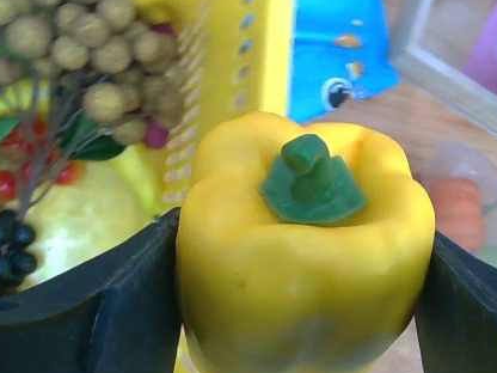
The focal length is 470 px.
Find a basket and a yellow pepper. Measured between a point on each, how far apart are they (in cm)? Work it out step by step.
Basket: at (237, 46), depth ≈ 27.2 cm
Yellow pepper: at (305, 243), depth ≈ 9.8 cm
Gap in the image plane ≈ 9.4 cm
Depth gap = 27.2 - 9.8 = 17.4 cm
Distance = √(gap in the image plane² + depth gap²) = √(9.4² + 17.4²) = 19.8 cm
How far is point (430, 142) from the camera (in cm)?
55.4
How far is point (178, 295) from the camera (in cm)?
11.7
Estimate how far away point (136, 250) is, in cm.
10.4
